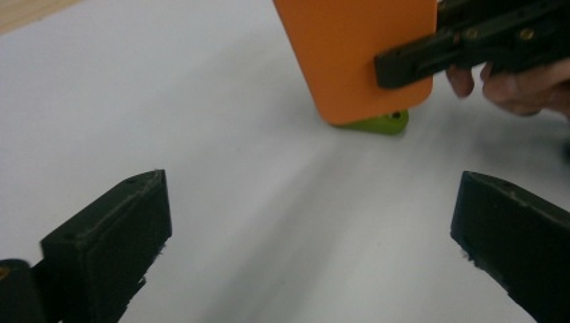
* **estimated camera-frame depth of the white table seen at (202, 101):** 9.9 in
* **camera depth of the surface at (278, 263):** 7.5 in
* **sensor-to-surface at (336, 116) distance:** 7.9 in
